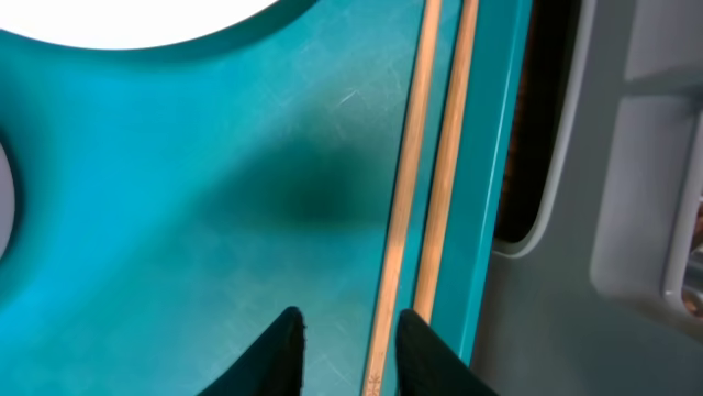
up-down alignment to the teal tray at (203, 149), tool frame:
3 cm up
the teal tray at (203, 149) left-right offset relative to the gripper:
6 cm to the left
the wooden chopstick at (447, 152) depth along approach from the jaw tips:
6 cm
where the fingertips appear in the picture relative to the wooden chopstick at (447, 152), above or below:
below
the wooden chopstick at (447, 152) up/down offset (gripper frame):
3 cm up
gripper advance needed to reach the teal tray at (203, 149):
6 cm
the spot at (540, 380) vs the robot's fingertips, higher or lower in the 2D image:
lower
